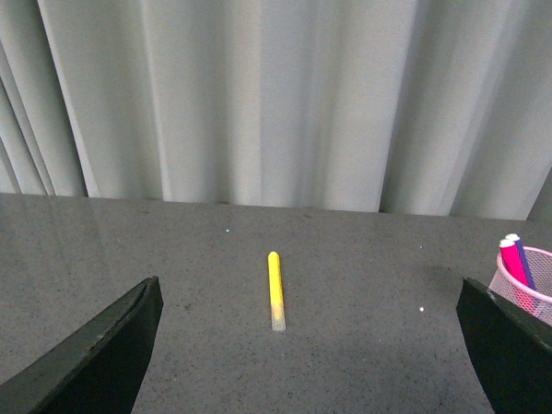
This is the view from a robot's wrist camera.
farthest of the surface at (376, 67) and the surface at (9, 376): surface at (376, 67)
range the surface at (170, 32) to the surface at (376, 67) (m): 0.294
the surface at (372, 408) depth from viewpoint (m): 0.347
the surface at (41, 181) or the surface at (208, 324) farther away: surface at (41, 181)
